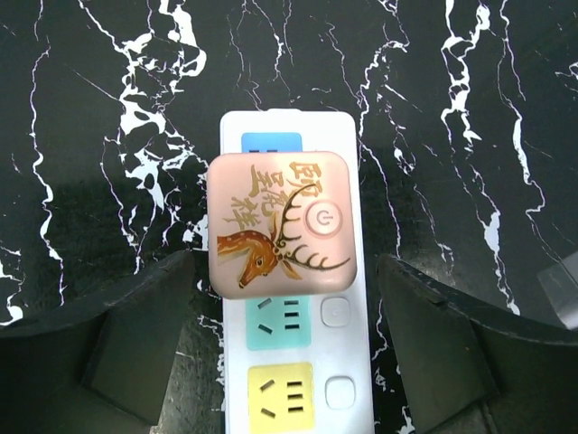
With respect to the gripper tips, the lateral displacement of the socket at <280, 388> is 0.3 centimetres left.
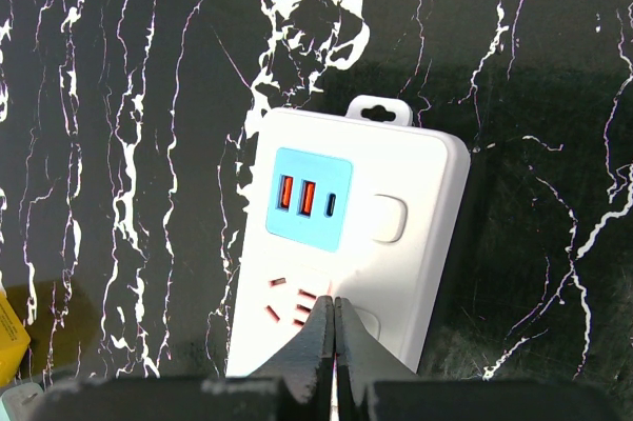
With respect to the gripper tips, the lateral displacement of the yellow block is 25.5 centimetres left.
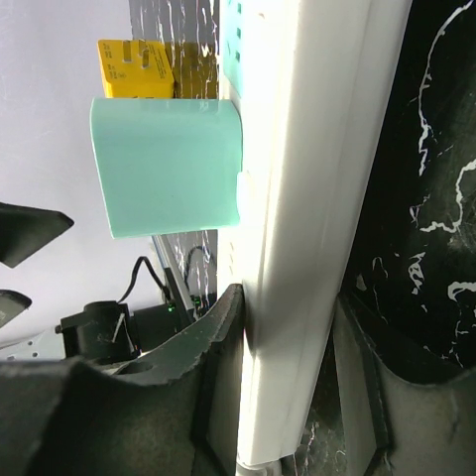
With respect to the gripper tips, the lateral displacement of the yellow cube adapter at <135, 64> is 14.5 centimetres left.
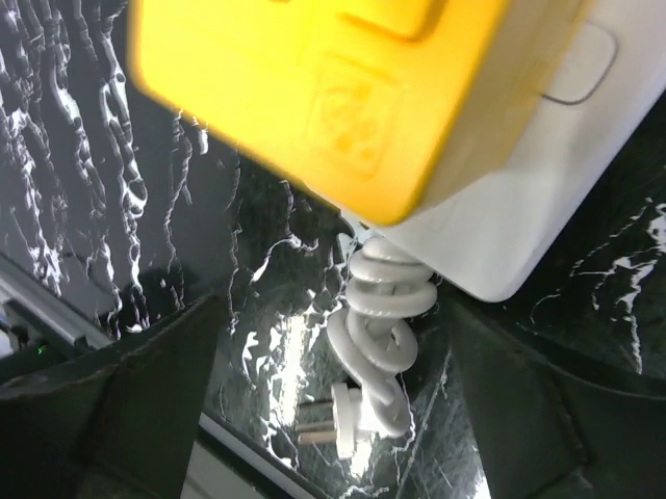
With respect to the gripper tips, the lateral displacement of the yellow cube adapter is 0.7 centimetres right.
